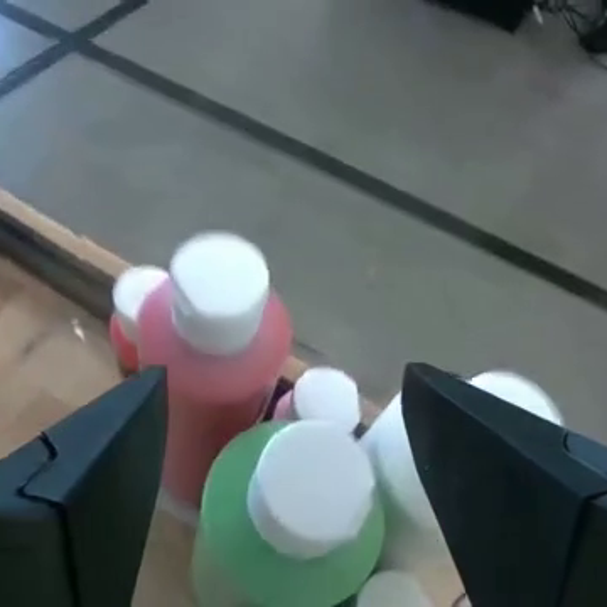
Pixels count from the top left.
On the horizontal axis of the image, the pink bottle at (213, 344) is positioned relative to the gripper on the left.
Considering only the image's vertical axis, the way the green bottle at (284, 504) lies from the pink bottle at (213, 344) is down.
